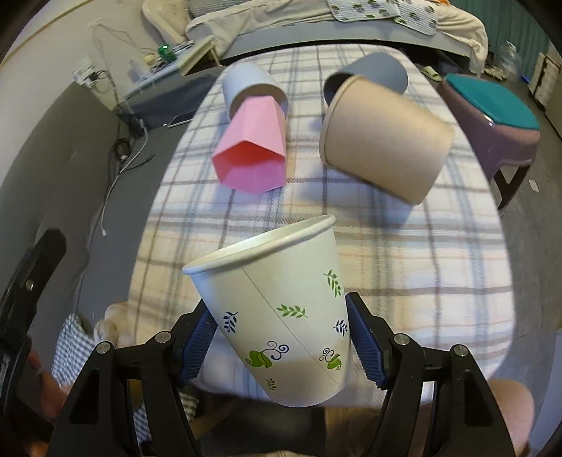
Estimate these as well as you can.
The camera's distance to the spot at pixel x=179, y=222 comes out to 22 centimeters.
When the spot at pixel x=209, y=221 and the spot at pixel x=142, y=108 are compared by distance to the camera, the closer is the spot at pixel x=209, y=221.
A straight line from the spot at pixel x=179, y=222 to the spot at pixel x=222, y=140 would be 10 centimeters long.
Looking through the camera, the spot at pixel x=270, y=226 is about 19 centimeters away.
The offset in depth of the spot at pixel x=266, y=151 relative to the spot at pixel x=419, y=315 is 5 centimeters.
In this image, the depth of the spot at pixel x=222, y=140 is roughly 18 centimeters.
The vector from the spot at pixel x=270, y=226 to the spot at pixel x=209, y=221 has a length of 7 centimeters.
